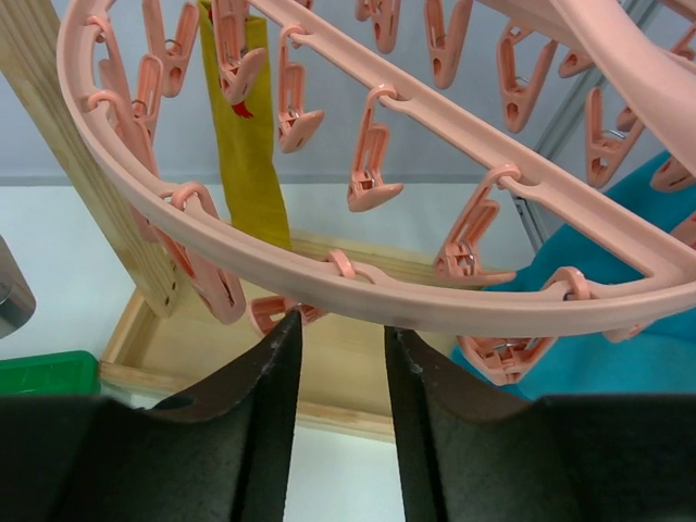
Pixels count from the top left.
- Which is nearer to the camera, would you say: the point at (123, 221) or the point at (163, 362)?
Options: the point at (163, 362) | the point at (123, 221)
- the point at (123, 221)
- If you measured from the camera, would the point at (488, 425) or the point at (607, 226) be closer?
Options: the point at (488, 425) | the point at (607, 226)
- the point at (488, 425)
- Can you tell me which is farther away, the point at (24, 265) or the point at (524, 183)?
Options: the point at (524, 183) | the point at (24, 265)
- the point at (24, 265)
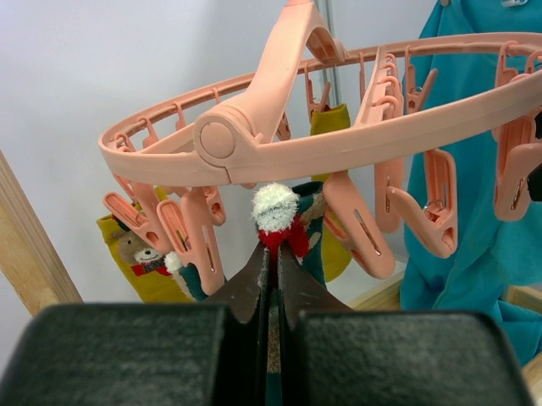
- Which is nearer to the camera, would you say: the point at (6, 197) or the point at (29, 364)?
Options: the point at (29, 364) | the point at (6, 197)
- the point at (29, 364)
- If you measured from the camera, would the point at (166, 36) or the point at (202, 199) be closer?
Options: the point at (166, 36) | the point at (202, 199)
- the point at (202, 199)
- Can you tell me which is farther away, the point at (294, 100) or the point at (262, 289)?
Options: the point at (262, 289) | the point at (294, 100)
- the point at (294, 100)
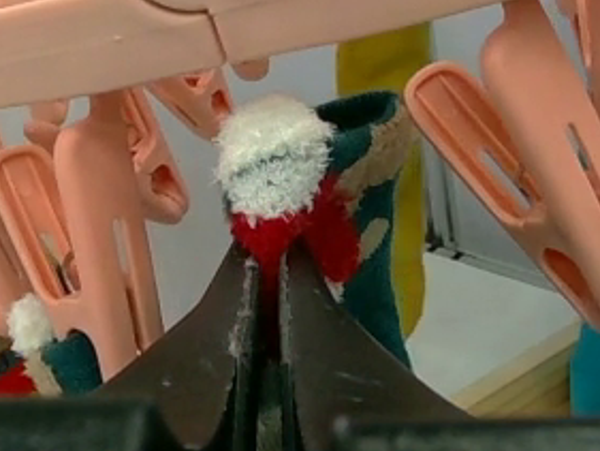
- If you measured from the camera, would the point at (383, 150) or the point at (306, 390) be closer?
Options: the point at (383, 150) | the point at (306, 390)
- the point at (306, 390)
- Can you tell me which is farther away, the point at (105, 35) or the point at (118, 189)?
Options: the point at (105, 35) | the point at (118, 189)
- the point at (118, 189)
